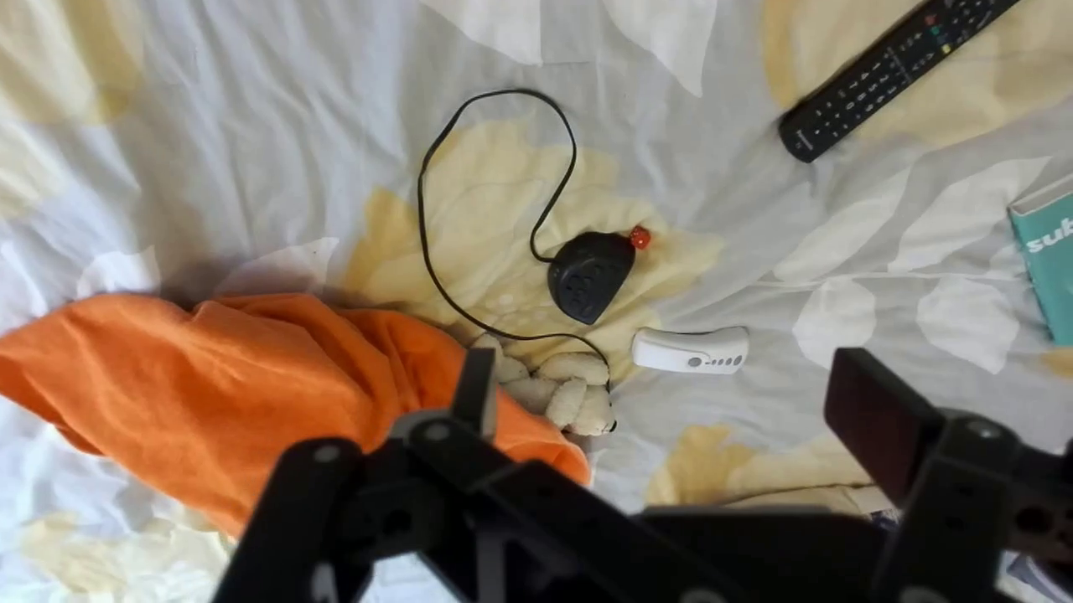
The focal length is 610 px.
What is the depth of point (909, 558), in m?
0.075
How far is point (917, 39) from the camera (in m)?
0.491
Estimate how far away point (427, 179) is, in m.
0.558
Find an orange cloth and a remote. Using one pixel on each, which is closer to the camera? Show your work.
Orange cloth: at (180, 392), depth ≈ 58.7 cm
Remote: at (940, 26), depth ≈ 48.5 cm
Comparison: 48.5 < 58.7
Closer to the camera: remote
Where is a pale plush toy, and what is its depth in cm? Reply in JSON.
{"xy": [560, 392], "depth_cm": 67.5}
